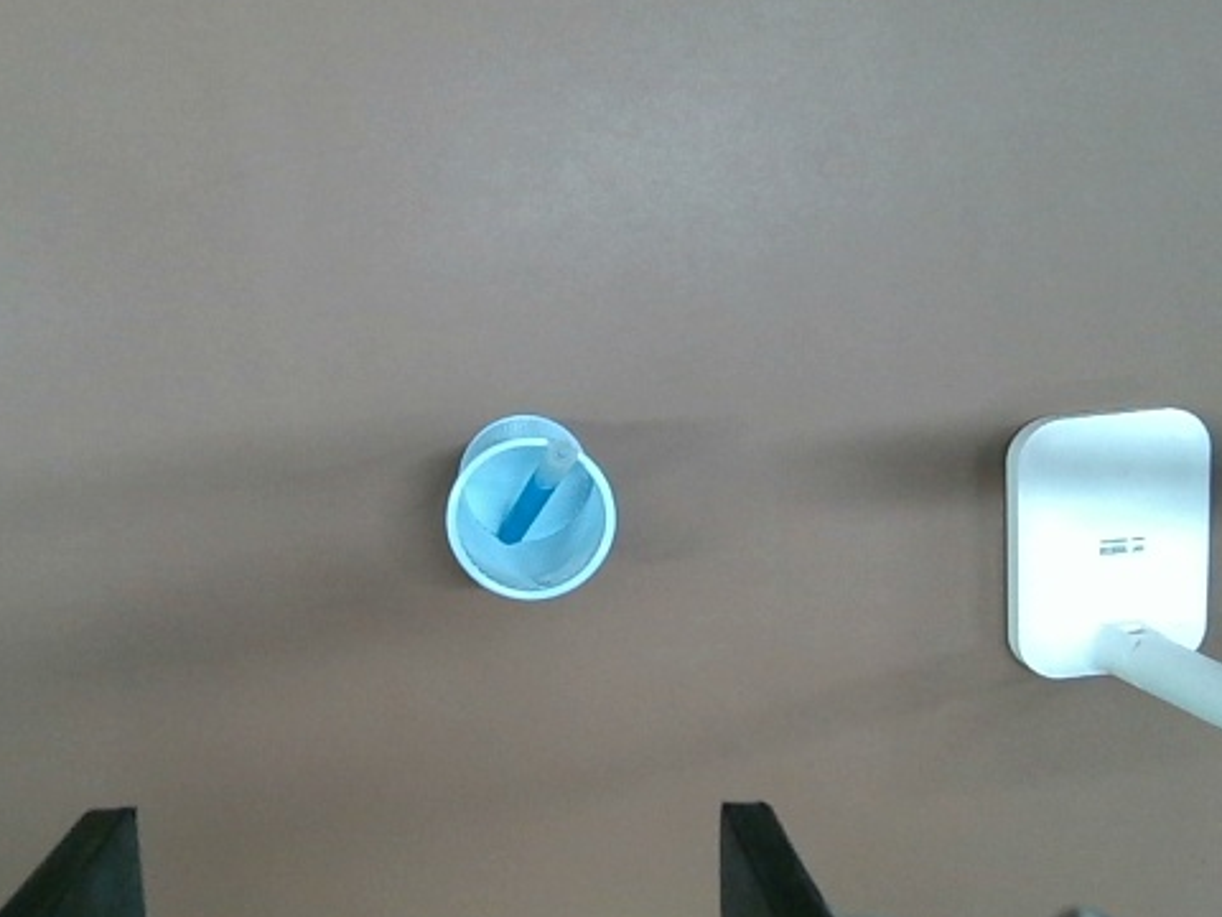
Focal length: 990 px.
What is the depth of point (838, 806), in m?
0.659
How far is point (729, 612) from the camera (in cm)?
63.6
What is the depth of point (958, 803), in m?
0.659
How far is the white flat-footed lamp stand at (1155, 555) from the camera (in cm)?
59.8
